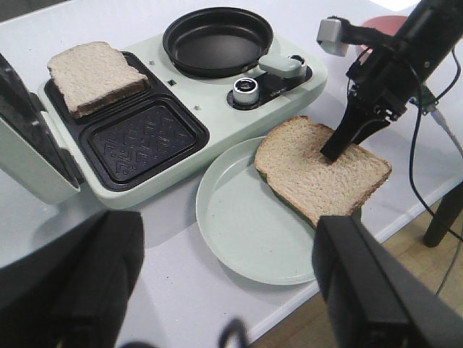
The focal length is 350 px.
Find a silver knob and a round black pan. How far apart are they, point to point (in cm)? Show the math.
Silver knob: at (244, 87), depth ≈ 45.5 cm
Round black pan: at (214, 43), depth ≈ 56.6 cm
Offset in the image plane ≈ 10.2 cm
Depth offset = 56.6 - 45.5 = 11.1 cm
Straight-line distance = √(offset in the image plane² + depth offset²) = √(10.2² + 11.1²) = 15.1 cm
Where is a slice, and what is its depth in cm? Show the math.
Position in the image: (319, 188)
Edges: (273, 129), (362, 204)
Span in pixels = √((362 - 273)² + (204 - 129)²) = 116 px
True span ≈ 14.2 cm
Distance = focal length · true span / span in pixels = 350 · 14.2 / 116 = 42.8 cm
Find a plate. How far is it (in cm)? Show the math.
Position in the image: (257, 237)
Edges: (217, 157), (285, 284)
Span in pixels = √((285 - 217)² + (284 - 157)²) = 144 px
True span ≈ 16.8 cm
Distance = focal length · true span / span in pixels = 350 · 16.8 / 144 = 40.8 cm
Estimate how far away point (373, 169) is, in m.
0.398
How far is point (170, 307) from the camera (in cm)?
36.2
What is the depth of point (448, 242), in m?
1.220
